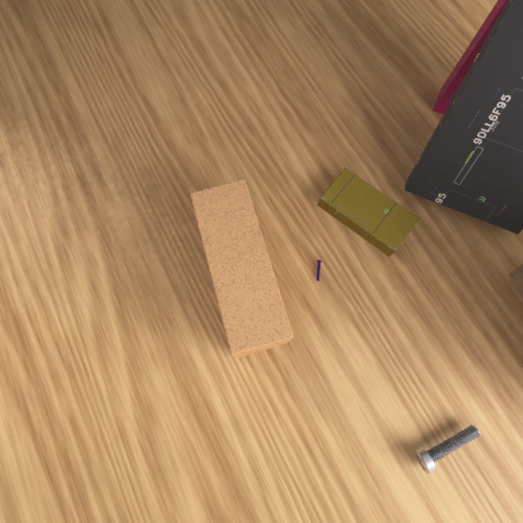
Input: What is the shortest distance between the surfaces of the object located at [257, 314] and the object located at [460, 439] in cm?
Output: 13.5
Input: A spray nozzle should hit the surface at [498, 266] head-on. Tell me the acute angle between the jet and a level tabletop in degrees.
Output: 90
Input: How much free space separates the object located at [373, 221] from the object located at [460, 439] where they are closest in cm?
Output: 15.9
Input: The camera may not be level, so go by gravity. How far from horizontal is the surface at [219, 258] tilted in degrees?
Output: 0
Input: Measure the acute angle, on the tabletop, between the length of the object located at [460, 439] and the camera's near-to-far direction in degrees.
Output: 65
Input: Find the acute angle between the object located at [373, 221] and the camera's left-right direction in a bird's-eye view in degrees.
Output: 39
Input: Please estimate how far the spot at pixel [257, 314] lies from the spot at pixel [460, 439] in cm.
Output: 20.1
